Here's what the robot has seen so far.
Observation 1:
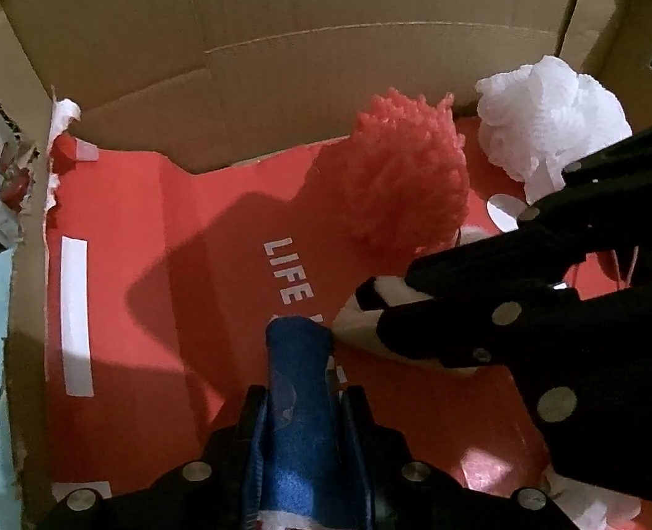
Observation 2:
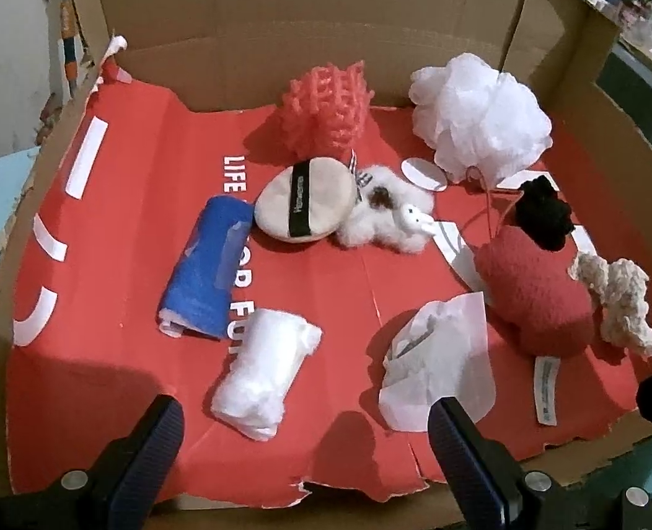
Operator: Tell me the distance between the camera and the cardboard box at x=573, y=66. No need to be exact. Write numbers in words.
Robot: Twenty-four centimetres.
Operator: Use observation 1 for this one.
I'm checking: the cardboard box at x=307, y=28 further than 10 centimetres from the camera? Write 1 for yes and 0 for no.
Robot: 1
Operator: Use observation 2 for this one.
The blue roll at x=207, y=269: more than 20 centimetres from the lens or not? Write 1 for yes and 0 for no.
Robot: 0
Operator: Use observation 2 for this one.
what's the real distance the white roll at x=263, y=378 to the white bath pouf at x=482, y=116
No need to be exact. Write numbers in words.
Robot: Nineteen centimetres.
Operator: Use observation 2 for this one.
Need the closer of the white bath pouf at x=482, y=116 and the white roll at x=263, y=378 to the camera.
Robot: The white roll.
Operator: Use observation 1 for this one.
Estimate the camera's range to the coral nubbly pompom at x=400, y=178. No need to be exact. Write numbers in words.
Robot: Thirteen centimetres.
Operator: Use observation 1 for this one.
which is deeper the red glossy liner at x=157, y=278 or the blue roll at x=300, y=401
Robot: The red glossy liner.
